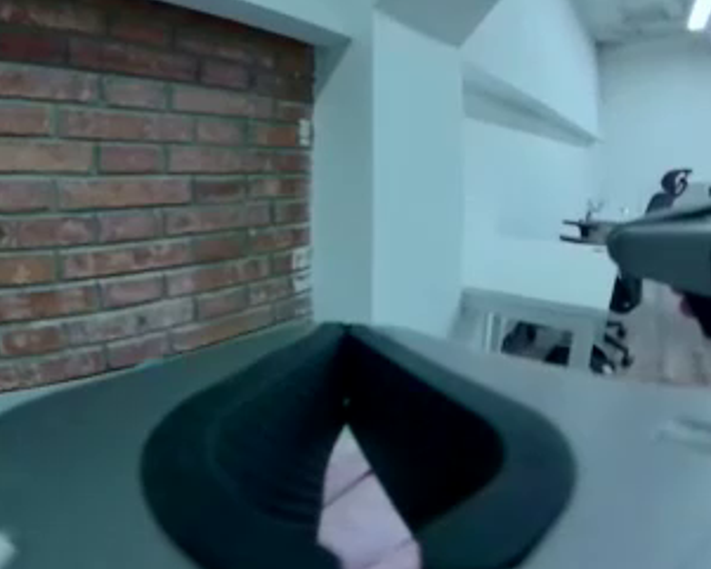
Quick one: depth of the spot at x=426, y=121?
I'd estimate 79.6 cm.

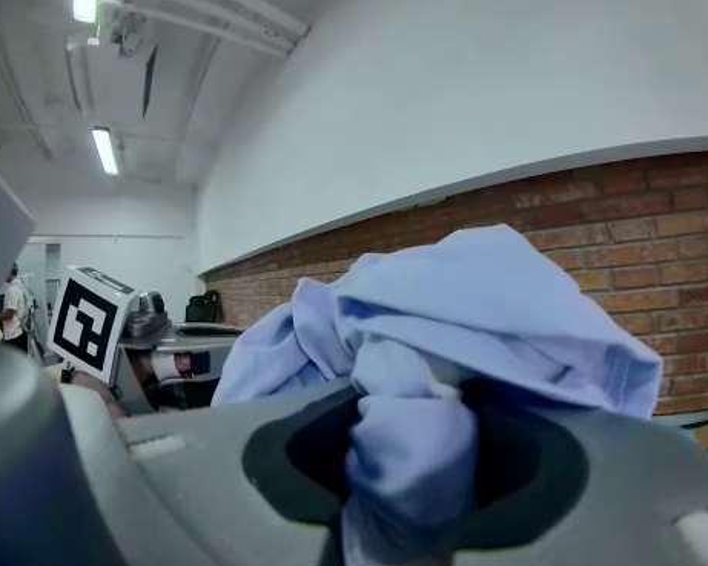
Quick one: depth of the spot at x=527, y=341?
I'd estimate 7.3 cm.

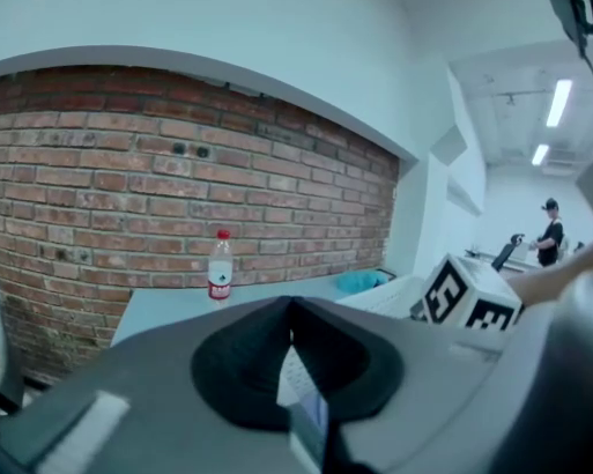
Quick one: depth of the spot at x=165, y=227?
I'd estimate 44.0 cm.

